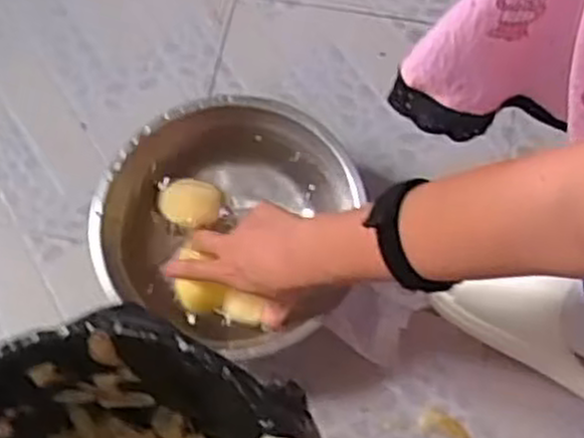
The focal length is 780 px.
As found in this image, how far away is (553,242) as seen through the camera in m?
0.380

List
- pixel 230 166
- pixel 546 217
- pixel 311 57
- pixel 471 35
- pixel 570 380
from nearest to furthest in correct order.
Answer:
pixel 546 217
pixel 471 35
pixel 570 380
pixel 230 166
pixel 311 57

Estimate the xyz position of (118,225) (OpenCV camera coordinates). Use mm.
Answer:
(-153, 6, 679)

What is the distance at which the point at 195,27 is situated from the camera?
81.1cm

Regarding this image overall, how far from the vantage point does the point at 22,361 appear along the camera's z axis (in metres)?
0.449

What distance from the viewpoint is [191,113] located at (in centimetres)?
69.5

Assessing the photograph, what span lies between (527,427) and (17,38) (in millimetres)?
625

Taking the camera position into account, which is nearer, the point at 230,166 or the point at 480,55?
the point at 480,55

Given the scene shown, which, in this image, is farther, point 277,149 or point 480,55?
point 277,149

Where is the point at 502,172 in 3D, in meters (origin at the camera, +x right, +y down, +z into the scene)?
(0.107, -0.024, 0.400)

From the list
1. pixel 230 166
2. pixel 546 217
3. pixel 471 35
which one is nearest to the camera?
pixel 546 217

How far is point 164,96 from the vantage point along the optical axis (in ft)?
2.575

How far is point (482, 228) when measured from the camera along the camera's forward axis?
41.1 centimetres

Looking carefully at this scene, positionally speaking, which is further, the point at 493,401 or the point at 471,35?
the point at 493,401

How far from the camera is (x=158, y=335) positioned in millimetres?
441

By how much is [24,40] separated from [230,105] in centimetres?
26.6

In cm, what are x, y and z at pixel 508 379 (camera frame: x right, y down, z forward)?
(18.6, 13.8, 67.7)

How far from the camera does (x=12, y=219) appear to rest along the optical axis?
29.30 inches

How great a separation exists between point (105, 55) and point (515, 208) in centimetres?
54.4

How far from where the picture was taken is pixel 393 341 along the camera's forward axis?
2.268 feet

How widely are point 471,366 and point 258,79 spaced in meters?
0.349

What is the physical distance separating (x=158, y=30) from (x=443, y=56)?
0.433 meters

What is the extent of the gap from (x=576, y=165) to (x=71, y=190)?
519 mm
